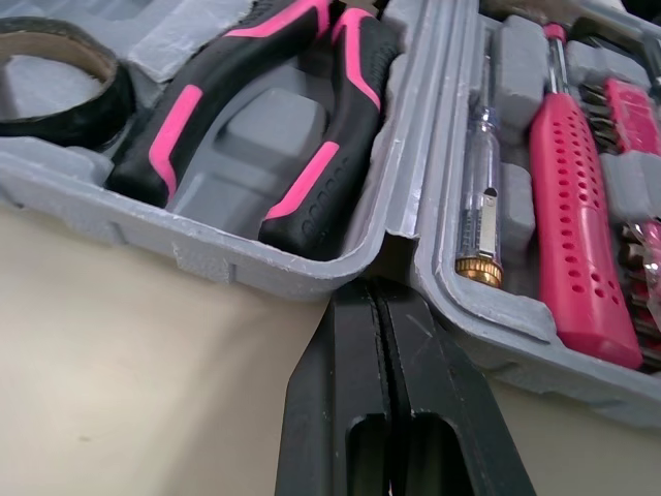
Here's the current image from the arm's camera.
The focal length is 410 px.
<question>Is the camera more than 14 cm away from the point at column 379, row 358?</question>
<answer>no</answer>
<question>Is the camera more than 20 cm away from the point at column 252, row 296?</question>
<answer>no</answer>
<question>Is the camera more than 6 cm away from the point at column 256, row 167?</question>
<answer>yes</answer>
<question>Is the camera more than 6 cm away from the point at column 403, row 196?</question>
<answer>yes</answer>
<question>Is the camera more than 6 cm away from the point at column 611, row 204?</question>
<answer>yes</answer>
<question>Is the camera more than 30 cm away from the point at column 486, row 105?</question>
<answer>no</answer>
